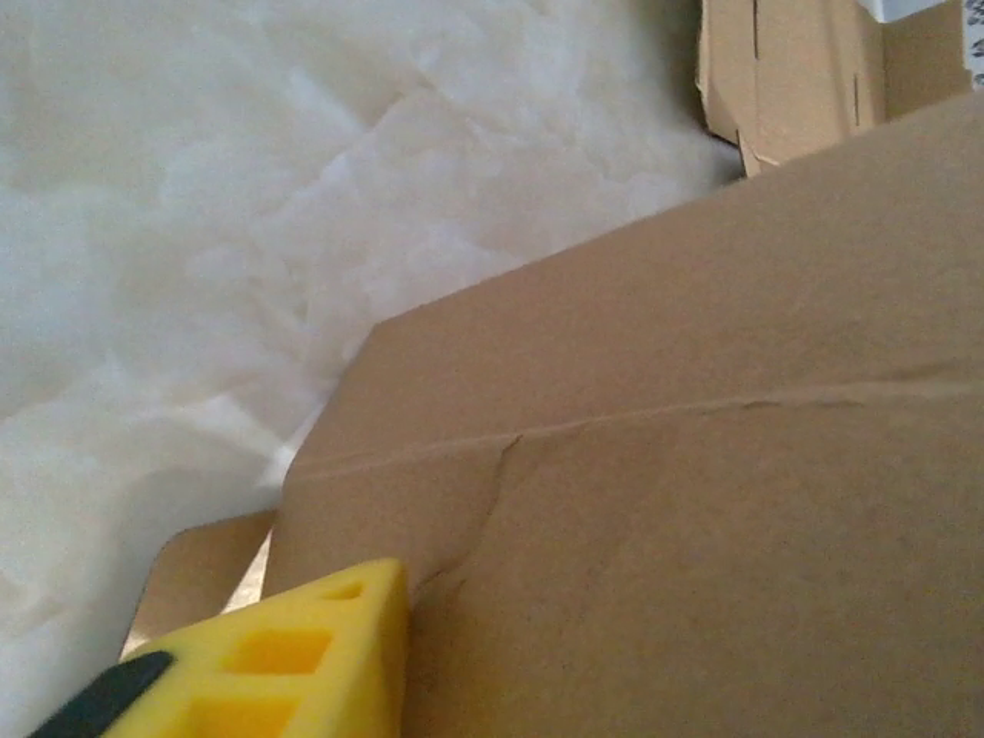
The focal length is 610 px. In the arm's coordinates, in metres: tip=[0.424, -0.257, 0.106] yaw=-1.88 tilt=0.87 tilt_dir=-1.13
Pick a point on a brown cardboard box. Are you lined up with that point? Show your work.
Brown cardboard box: at (801, 76)
Going straight down, the gripper lands at: (299, 535)
Gap right in the image ≈ 0.313 m
Gap up in the image ≈ 0.246 m
Image right, in the arm's axes = (cos(yaw), sin(yaw)) = (cos(-1.88), sin(-1.88)) = (-0.304, -0.953)
Image up, in the arm's axes = (-sin(yaw), cos(yaw)) = (0.953, -0.304)
Move = gap right × image right + gap up × image up = 0.313 × (-0.304, -0.953) + 0.246 × (0.953, -0.304) = (0.139, -0.373) m
Goal = tip + move = (0.424, -0.257) + (0.139, -0.373) = (0.563, -0.630) m
Length of the move = √(0.139² + (-0.373)²) = 0.398 m
Lined up (within 0.02 m)? 0.398 ≥ 0.02, so no
